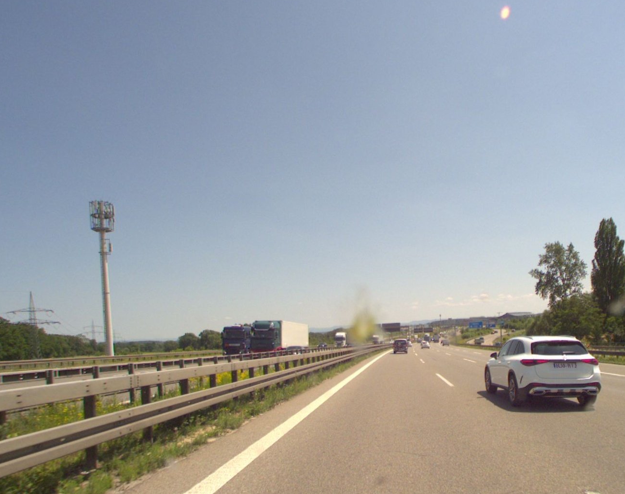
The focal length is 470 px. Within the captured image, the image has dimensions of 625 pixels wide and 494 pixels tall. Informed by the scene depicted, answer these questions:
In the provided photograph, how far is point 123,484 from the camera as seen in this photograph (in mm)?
5172

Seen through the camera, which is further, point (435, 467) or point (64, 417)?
point (64, 417)

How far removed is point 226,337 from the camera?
172ft

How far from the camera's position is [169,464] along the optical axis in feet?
19.6

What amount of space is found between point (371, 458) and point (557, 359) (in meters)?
4.68

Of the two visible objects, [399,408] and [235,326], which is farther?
[235,326]

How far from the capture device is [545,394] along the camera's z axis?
807cm

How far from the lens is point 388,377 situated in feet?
62.7

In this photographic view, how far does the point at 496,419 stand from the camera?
26.8ft

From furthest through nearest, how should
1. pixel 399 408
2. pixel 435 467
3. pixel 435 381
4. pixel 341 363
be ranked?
pixel 341 363 > pixel 435 381 > pixel 399 408 > pixel 435 467

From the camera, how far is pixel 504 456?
536 cm

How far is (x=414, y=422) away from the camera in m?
8.10

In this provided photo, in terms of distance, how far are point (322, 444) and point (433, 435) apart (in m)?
1.82

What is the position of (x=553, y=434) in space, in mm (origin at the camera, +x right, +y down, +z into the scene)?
(3784, 2846, 6509)

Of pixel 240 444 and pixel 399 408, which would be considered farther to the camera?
pixel 399 408

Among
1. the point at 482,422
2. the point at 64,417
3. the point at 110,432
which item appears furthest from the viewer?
the point at 64,417

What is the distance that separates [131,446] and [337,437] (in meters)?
2.96

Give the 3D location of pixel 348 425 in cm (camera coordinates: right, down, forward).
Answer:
(65, 319, 816)

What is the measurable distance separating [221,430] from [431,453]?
3.78 metres

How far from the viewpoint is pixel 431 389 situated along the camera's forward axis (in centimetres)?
1368

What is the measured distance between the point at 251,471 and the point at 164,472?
1078 mm

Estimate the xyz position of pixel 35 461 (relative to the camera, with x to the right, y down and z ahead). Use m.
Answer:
(-2.56, 1.99, 4.52)

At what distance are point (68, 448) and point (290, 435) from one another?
11.2ft
